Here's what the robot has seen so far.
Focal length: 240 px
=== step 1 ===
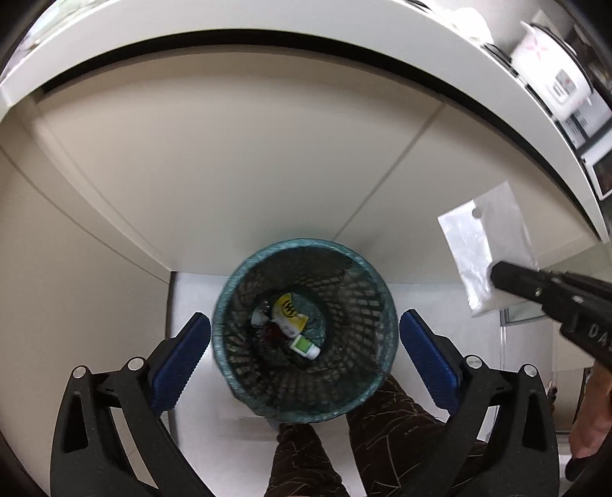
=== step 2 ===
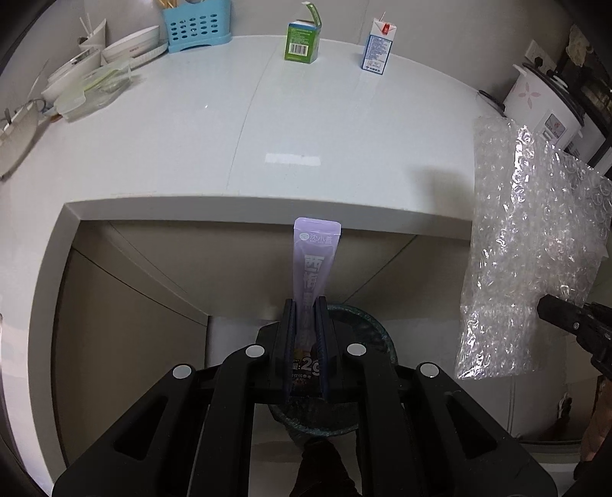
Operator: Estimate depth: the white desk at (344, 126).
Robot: It's about 22.3 cm away.
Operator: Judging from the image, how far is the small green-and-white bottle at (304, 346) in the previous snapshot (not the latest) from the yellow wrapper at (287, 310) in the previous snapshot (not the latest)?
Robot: 9.5 cm
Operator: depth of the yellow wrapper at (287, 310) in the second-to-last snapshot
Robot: Estimated at 54.3 cm.
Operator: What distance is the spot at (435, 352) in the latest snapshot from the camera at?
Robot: The camera is 88.9 cm from the spot at (435, 352) in the latest snapshot.
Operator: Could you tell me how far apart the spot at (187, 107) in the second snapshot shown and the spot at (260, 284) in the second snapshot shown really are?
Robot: They're about 31.6 cm apart.
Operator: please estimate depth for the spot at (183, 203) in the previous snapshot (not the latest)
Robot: Roughly 29.7 cm.
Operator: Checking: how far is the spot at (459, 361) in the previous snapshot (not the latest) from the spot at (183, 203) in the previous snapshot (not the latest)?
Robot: Estimated: 34.2 cm.
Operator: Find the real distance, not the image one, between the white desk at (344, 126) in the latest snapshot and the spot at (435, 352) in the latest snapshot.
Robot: About 106.4 cm, straight-line.
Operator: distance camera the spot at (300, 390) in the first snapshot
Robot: 36.9 cm.
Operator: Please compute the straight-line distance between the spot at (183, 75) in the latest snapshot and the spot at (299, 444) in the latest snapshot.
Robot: roughly 115.0 cm
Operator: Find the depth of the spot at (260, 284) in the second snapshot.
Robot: Estimated at 42.5 cm.
